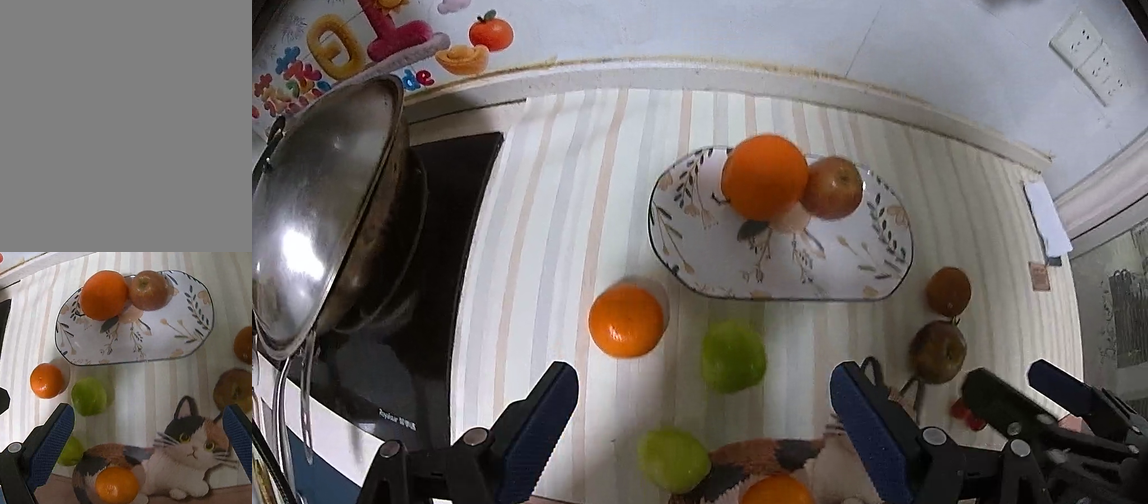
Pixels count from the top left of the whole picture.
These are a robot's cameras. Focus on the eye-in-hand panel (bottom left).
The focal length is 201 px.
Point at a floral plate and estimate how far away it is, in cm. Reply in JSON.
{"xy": [182, 328], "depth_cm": 31.2}
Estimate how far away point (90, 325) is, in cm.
35.0
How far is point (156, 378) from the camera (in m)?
0.306
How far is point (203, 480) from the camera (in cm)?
24.5
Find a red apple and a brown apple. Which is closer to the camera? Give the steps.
Red apple: at (149, 290), depth ≈ 28.0 cm
Brown apple: at (237, 392), depth ≈ 22.6 cm
Compare the depths: 22.6 < 28.0
Closer to the camera: brown apple
